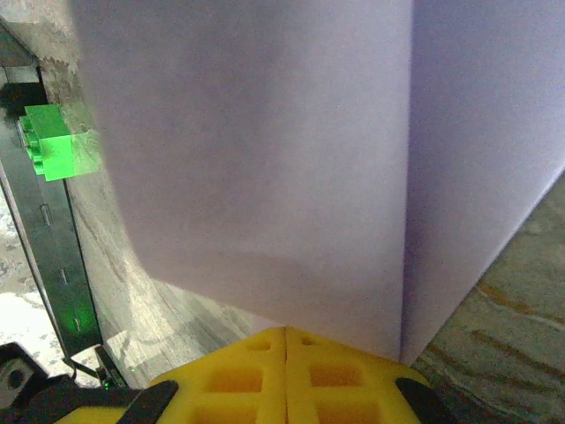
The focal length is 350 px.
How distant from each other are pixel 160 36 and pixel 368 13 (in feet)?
0.275

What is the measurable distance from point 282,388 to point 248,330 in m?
0.057

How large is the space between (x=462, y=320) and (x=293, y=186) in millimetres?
43

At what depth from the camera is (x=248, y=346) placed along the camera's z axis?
79 millimetres

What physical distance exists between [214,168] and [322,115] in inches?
1.86

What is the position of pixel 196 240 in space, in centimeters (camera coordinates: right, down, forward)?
(-3.3, 1.1, 13.1)

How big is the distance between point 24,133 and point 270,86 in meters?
0.255

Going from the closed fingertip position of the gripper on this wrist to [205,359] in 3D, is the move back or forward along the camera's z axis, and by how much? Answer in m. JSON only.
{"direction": "back", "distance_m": 0.020}

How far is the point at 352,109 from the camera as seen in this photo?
0.061m

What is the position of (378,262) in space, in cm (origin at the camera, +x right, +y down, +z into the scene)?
(1.8, 1.0, 6.6)

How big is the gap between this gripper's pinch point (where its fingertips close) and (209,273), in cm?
4.7

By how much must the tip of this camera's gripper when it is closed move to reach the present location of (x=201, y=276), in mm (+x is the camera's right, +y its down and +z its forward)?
(-33, -10, 43)

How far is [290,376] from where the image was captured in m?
0.065

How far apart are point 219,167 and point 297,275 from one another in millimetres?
40

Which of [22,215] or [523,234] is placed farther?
[22,215]

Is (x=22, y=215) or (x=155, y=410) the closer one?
(x=155, y=410)

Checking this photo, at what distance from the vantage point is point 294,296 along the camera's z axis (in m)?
0.090

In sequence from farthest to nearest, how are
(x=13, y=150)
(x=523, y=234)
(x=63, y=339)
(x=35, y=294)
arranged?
(x=35, y=294), (x=63, y=339), (x=13, y=150), (x=523, y=234)

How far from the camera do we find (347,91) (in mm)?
61

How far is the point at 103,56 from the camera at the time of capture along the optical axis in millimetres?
156

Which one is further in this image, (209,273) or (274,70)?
(209,273)

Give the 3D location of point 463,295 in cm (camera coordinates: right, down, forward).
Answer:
(2.9, 1.3, 5.5)

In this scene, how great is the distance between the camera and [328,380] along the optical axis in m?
0.072

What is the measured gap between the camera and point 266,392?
0.198 feet

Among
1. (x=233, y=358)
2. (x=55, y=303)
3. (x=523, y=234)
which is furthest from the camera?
(x=55, y=303)

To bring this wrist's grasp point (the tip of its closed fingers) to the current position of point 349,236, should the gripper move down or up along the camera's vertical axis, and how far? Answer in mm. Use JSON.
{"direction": "up", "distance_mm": 31}

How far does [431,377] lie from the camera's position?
6.4 centimetres
